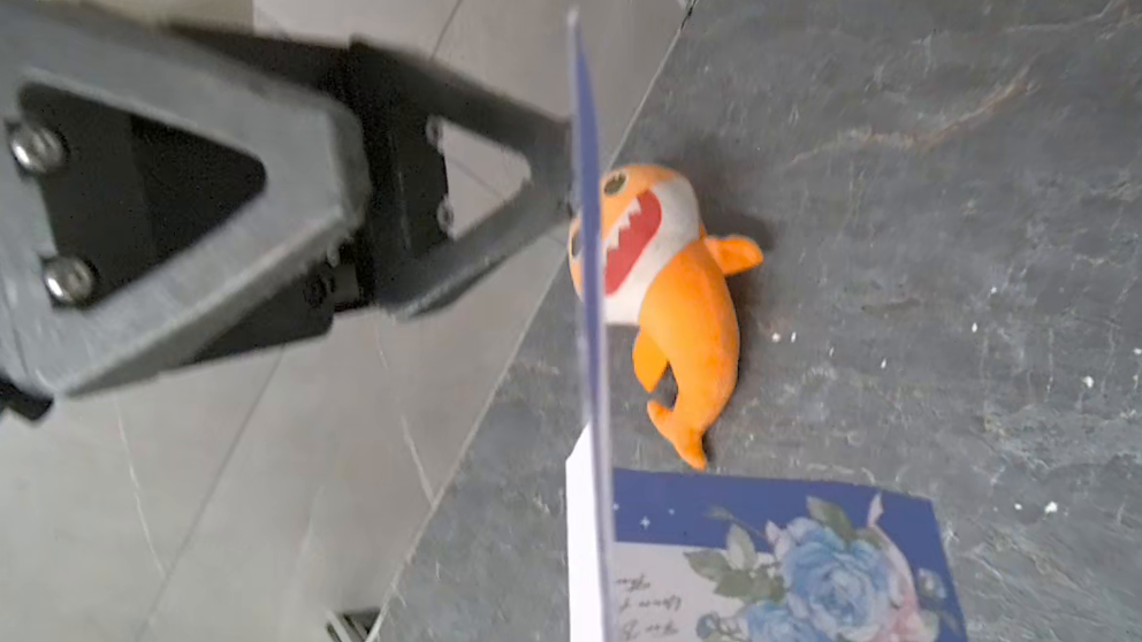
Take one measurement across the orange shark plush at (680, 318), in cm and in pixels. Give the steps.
True size ≈ 10.4 cm
Edges: (604, 318), (736, 318)
Size in the image = 736 − 604 = 132 px
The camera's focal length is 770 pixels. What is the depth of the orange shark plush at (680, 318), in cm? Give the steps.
Distance from the camera = focal length × true size / size in the image = 770 × 10.4 / 132 = 60.7 cm
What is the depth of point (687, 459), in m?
0.573
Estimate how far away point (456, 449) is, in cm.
82.8
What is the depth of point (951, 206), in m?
0.509
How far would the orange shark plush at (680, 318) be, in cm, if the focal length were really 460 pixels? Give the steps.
Distance from the camera = focal length × true size / size in the image = 460 × 10.4 / 132 = 36.2 cm
